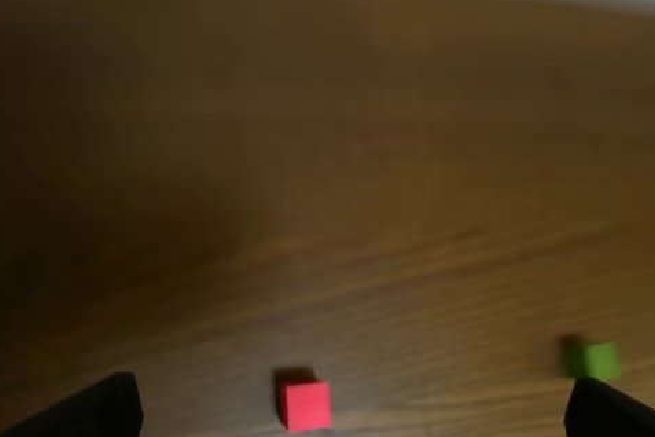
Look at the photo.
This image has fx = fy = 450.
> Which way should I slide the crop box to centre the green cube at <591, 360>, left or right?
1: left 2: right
2
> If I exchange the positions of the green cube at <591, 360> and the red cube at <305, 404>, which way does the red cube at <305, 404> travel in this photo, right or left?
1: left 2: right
2
